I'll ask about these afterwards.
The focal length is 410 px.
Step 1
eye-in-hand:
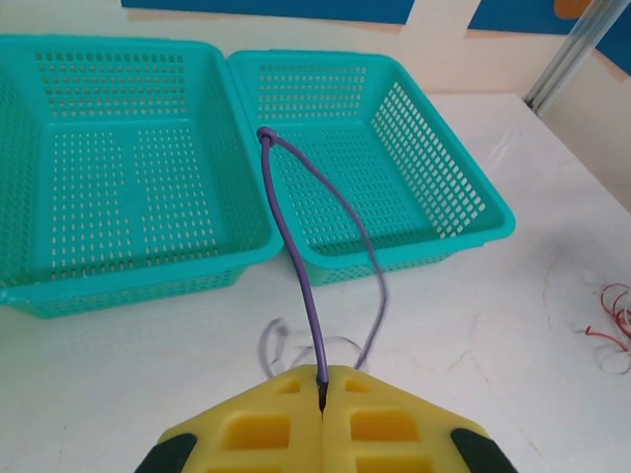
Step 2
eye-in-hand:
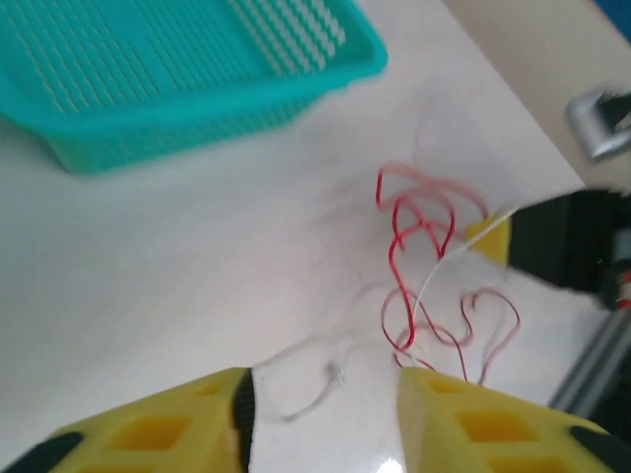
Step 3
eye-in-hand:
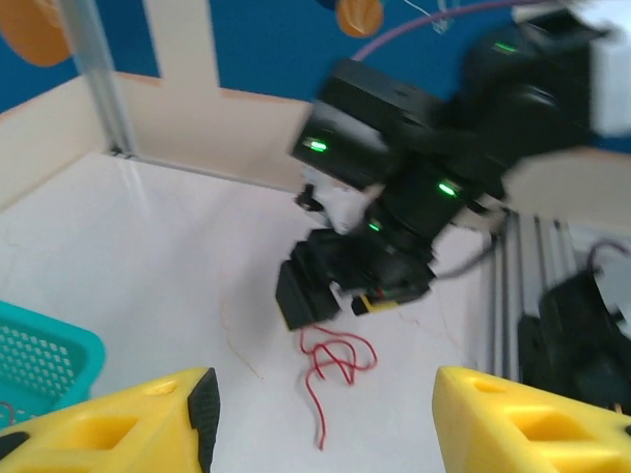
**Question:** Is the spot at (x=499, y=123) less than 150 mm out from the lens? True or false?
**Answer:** False.

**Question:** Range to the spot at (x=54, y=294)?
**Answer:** Approx. 502 mm.

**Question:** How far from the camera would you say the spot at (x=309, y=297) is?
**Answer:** Approx. 314 mm.

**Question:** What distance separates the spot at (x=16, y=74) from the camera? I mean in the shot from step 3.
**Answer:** Approx. 597 mm.

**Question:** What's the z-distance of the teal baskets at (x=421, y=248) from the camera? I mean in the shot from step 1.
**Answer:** Approx. 396 mm.

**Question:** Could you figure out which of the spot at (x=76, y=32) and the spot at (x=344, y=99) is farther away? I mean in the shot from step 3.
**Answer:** The spot at (x=76, y=32).

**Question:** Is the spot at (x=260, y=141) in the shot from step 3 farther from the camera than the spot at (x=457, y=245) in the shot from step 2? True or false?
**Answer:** True.

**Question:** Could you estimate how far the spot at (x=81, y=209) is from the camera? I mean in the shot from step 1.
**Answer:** Approx. 454 mm.

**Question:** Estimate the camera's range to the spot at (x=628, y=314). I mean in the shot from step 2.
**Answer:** Approx. 499 mm.

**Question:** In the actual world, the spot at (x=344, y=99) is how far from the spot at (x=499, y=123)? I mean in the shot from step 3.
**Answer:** Approx. 85 mm.

